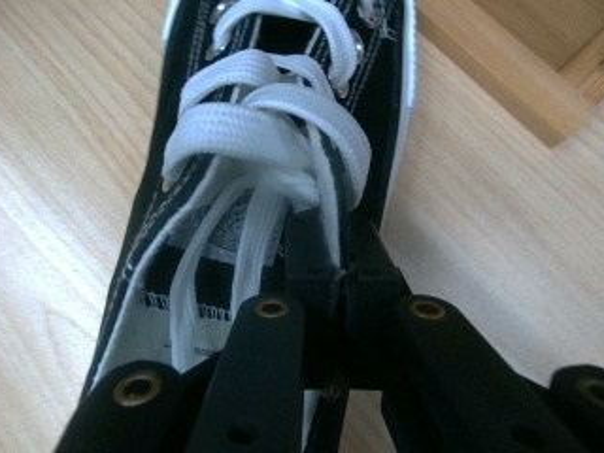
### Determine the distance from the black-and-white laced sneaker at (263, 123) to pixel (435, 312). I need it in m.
Roughly 0.054 m in a straight line.

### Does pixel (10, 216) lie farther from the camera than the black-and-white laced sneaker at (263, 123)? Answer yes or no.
yes

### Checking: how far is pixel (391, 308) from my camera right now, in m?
I'd say 0.076 m.

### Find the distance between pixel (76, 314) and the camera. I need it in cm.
It's 14.3 cm away.

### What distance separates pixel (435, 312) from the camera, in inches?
Approximately 2.9 in.

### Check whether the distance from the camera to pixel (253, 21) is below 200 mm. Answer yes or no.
yes

